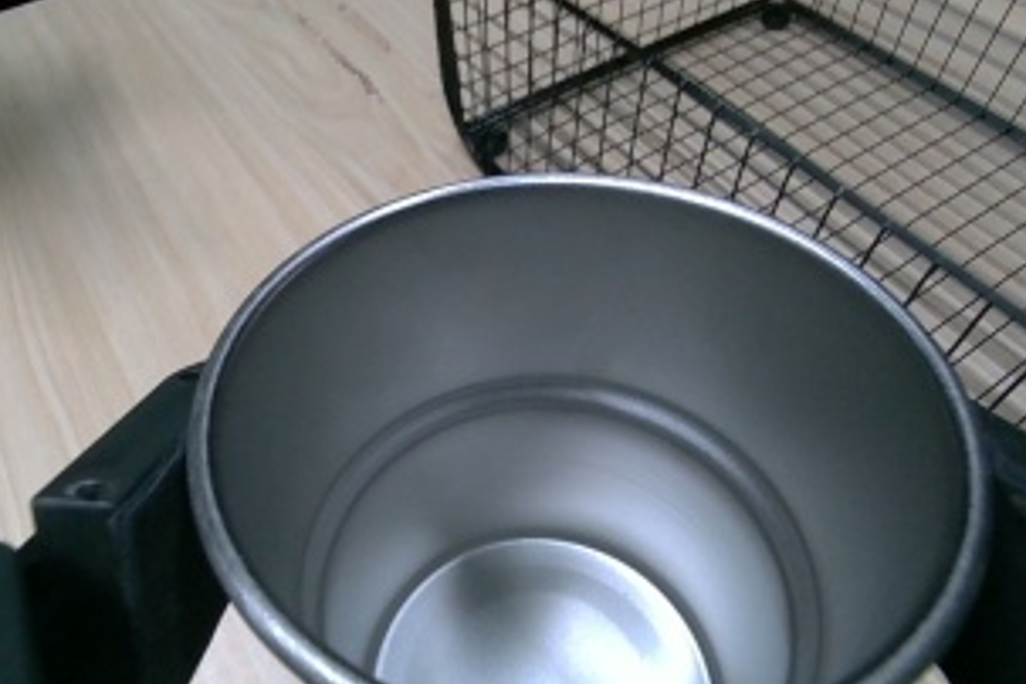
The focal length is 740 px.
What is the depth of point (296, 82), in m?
0.37
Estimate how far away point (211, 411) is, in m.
0.07
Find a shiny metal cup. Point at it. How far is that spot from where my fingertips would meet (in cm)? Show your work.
Where the fingertips would meet: pixel (530, 394), depth ~ 11.2 cm
Shiny metal cup: pixel (587, 458), depth ~ 11.4 cm
Ahead = object depth - fingertip depth = 11.4 - 11.2 = 0.2 cm
Right of the fingertips ~ 0.9 cm
Down from the fingertips ~ 1.0 cm
Distance = sqrt(ahead**2 + right**2 + down**2) = sqrt(0.2**2 + 0.9**2 + 1.0**2) = 1.4 cm
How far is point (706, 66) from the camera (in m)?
0.36
